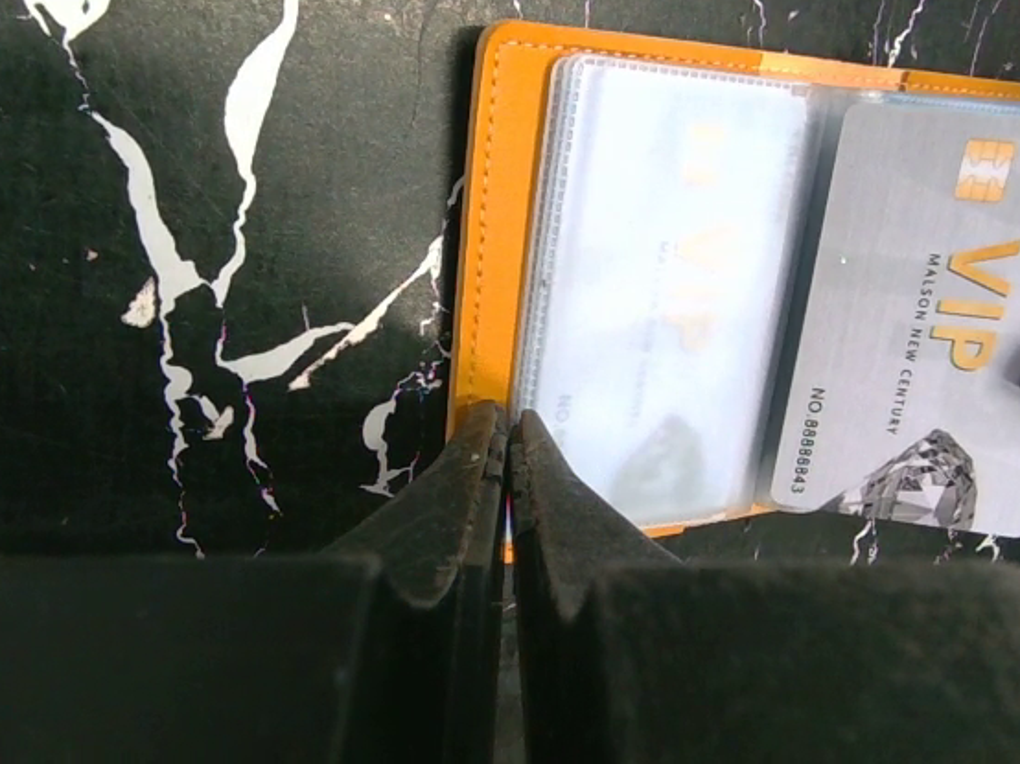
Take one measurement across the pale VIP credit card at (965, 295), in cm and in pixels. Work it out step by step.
Physical span ≈ 8.3 cm
Edges: (920, 523), (1001, 117)
Span in the image = √((1001 - 920)² + (523 - 117)²) = 414 px
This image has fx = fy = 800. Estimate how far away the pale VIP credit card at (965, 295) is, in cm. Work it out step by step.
Distance = focal length × physical span / span in the image = 800 × 8.3 / 414 = 16.0 cm
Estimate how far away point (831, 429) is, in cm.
16.7
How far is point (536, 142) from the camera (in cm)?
13.6
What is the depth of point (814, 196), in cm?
15.9
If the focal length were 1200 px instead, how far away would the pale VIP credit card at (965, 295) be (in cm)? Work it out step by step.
Distance = focal length × physical span / span in the image = 1200 × 8.3 / 414 = 24.1 cm
